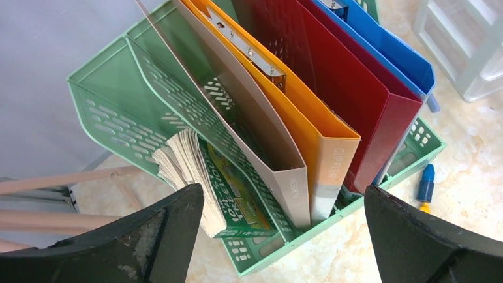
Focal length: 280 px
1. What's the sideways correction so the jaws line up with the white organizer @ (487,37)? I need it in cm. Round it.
25 cm to the right or so.
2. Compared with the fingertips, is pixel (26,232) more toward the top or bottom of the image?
Pixel (26,232) is closer to the bottom edge than the fingertips.
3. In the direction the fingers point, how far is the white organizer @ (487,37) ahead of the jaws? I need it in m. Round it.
Looks like 0.24 m.
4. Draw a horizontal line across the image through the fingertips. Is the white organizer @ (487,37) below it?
No.
